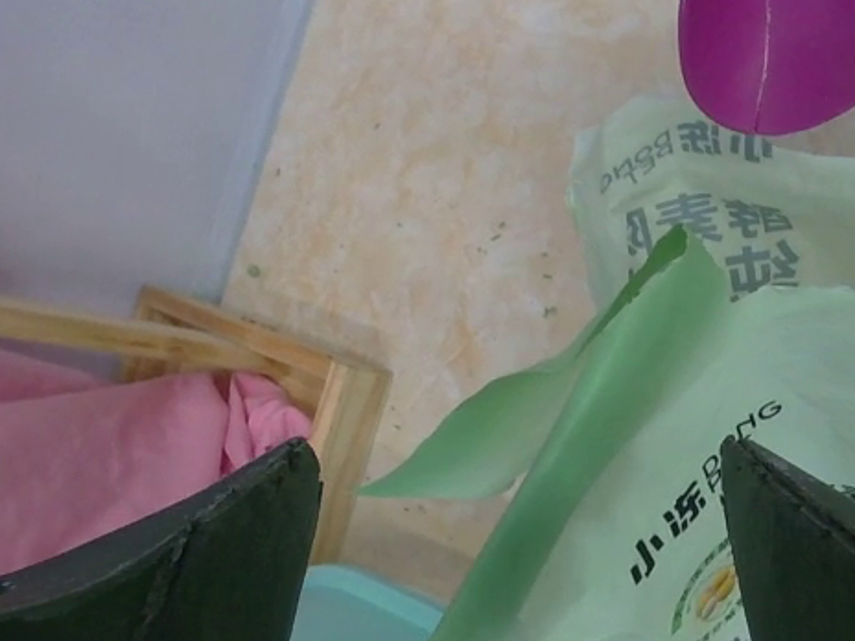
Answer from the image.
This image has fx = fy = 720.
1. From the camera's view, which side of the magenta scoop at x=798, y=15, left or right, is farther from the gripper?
right
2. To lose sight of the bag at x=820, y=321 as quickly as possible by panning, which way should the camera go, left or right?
left
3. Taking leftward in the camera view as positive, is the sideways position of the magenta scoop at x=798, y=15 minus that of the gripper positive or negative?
negative
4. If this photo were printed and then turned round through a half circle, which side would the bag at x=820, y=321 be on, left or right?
left
